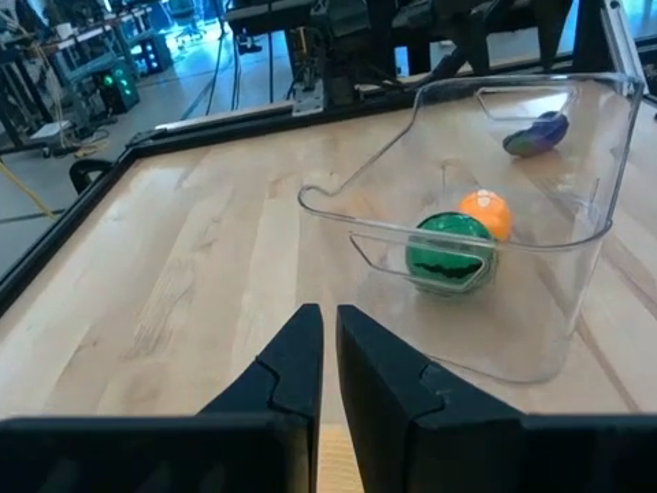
Is it the case that the surface at column 268, row 401 lies farther from the camera than the surface at column 52, row 89? Return JSON. Answer: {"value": false}
The surface at column 54, row 73 — depth (feet)? Round it. Return JSON. Answer: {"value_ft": 11}
Now determine: the surface at column 11, row 65 or the surface at column 207, row 341, which is farther from the camera? Return JSON. Answer: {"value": "surface at column 11, row 65"}
How far do you reckon the surface at column 54, row 73 is from the surface at column 11, row 65 (feet)? Round it. Return JSON. Answer: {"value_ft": 1}
In terms of distance to the camera, which is greater: the surface at column 8, row 201 or the surface at column 570, row 195? Return JSON. Answer: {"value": "surface at column 8, row 201"}
